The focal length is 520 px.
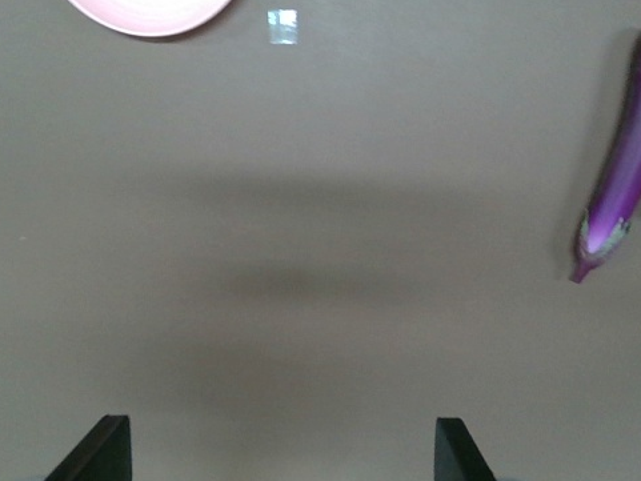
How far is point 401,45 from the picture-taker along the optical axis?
19.00 inches

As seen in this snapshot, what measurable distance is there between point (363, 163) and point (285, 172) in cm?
7.8

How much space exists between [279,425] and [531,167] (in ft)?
1.314

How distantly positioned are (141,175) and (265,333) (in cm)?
21.5

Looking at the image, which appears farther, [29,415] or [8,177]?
[29,415]

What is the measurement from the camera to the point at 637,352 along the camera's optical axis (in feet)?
1.881

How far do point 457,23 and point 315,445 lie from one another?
0.486m

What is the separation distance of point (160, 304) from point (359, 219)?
9.29 inches

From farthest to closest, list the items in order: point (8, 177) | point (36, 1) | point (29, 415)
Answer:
point (29, 415), point (8, 177), point (36, 1)

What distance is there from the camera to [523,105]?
497mm

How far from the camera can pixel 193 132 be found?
0.510 m

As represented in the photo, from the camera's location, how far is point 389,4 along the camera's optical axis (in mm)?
472

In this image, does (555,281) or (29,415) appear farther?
(29,415)

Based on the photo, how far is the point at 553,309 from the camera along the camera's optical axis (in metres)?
0.560

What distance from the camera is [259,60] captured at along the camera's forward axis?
48.9cm

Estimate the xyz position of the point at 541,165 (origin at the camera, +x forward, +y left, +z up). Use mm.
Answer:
(513, -221, 74)

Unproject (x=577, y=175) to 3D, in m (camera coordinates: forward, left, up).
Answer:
(0.516, -0.258, 0.065)

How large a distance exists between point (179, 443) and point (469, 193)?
0.442 metres

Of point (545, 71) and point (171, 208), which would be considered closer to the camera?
point (545, 71)

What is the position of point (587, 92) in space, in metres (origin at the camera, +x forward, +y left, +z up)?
(0.492, -0.256, 0.142)

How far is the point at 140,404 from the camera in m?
0.603

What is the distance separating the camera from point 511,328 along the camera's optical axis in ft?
1.860

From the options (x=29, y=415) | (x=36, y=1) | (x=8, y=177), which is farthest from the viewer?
(x=29, y=415)
